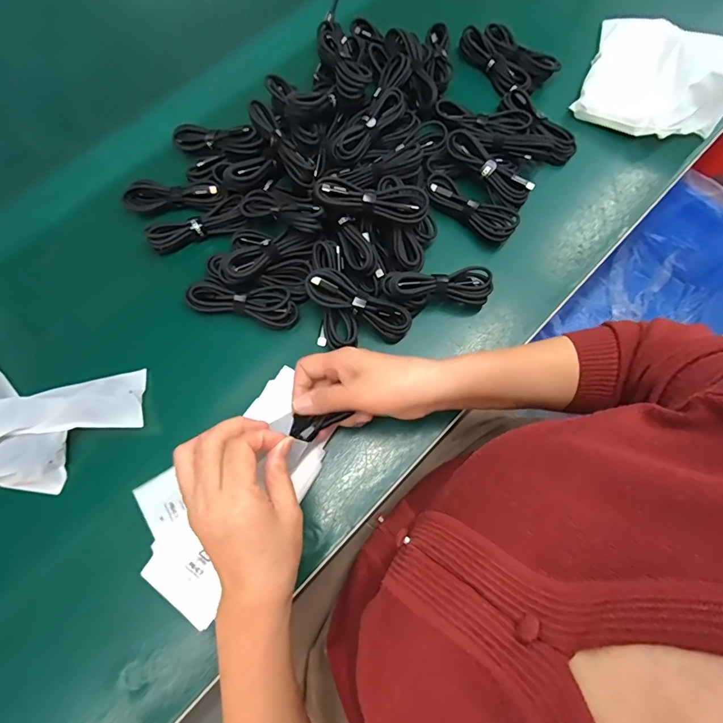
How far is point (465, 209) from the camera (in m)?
0.463
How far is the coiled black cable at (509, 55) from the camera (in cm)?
54.2
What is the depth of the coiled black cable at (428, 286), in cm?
42.7
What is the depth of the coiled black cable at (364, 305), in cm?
42.0
